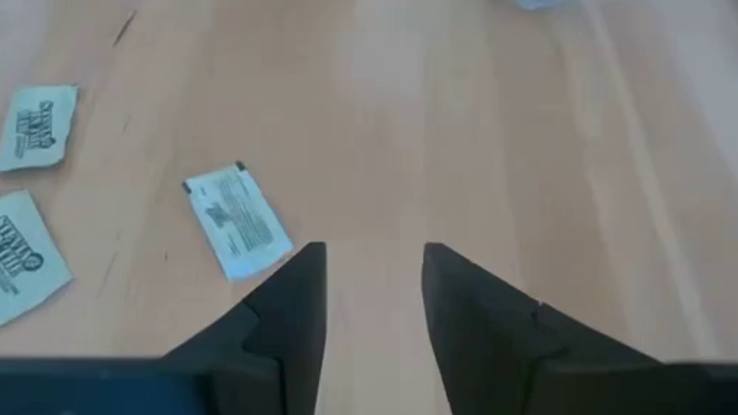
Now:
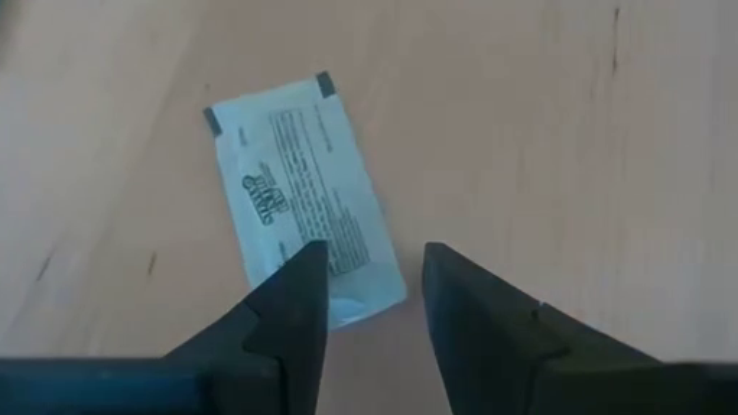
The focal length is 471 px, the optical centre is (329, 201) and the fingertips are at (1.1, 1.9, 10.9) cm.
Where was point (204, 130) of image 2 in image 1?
[182, 192]
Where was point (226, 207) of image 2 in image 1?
[199, 225]
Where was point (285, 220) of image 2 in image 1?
[230, 226]
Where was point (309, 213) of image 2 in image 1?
[242, 222]
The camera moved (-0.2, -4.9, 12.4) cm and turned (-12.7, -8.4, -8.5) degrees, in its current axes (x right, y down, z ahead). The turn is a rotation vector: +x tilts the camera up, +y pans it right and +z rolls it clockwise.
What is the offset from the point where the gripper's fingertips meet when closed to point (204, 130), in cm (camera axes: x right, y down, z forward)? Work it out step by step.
In image 1: (182, 192)
Lens distortion: small
Corrected for the turn = (182, 192) rotated by (12.7, 8.4, 8.5) degrees = (262, 71)
Shift in y = 71 - 130 = -59 px
Pixels from centre = 71 - 201 = -130 px
Depth = (focal length × move down - pixels from centre × move ahead) / shift = (471 × (-4.9) - (-130) × 12.4) / (-59) = (-2307.9 - (-1612)) / (-59) = -695.9 / (-59) = 11.8 cm
Right of the camera = (x - centre x) × depth / focal length = (204 - 329) × 11.8 / 471 = -3.1 cm
Down from the camera = (y - centre y) × depth / focal length = (130 - 201) × 11.8 / 471 = -1.8 cm
From the fingertips = (right, down, depth) - fingertips = (-3.1, -1.8, 11.8) - (1.1, 1.9, 10.9) = (-4.2, -3.7, 0.9) cm
Between the fingers? no
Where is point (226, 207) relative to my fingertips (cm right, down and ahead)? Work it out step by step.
In image 1: (199, 225)
Lens distortion: small
Corrected for the turn = (199, 225) rotated by (12.7, 8.4, 8.5) degrees = (275, 106)
Shift in y = 106 - 207 = -101 px
Pixels from centre = 106 - 201 = -95 px
Depth = (focal length × move down - pixels from centre × move ahead) / shift = (471 × (-4.9) - (-95) × 12.4) / (-101) = (-2307.9 - (-1178)) / (-101) = -1129.9 / (-101) = 11.2 cm
Right of the camera = (x - centre x) × depth / focal length = (226 - 329) × 11.2 / 471 = -2.4 cm
Down from the camera = (y - centre y) × depth / focal length = (207 - 201) × 11.2 / 471 = 0.1 cm
From the fingertips = (right, down, depth) - fingertips = (-2.4, 0.1, 11.2) - (1.1, 1.9, 10.9) = (-3.5, -1.8, 0.3) cm
Between the fingers? maybe
